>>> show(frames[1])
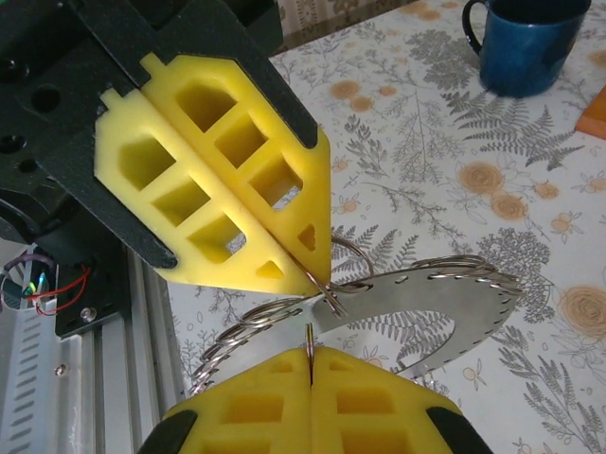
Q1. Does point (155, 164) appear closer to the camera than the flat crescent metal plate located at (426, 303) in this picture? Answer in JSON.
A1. {"result": true}

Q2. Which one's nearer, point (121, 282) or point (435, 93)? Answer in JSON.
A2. {"result": "point (121, 282)"}

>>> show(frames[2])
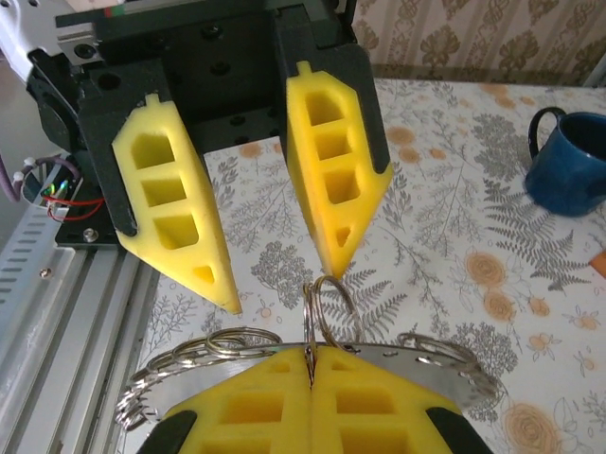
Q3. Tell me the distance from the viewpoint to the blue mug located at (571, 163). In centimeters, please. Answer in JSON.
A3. {"result_cm": 37.3}

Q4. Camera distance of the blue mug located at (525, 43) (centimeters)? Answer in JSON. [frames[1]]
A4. {"result_cm": 35.8}

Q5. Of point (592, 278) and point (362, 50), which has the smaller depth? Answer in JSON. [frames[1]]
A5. {"result": "point (592, 278)"}

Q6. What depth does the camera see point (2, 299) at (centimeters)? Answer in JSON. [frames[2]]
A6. {"result_cm": 32.5}

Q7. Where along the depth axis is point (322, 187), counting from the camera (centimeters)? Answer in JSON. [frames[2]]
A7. {"result_cm": 11.0}

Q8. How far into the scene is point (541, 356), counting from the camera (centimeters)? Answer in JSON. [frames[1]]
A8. {"result_cm": 26.0}

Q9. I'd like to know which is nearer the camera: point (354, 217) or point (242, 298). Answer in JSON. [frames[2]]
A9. {"result": "point (354, 217)"}

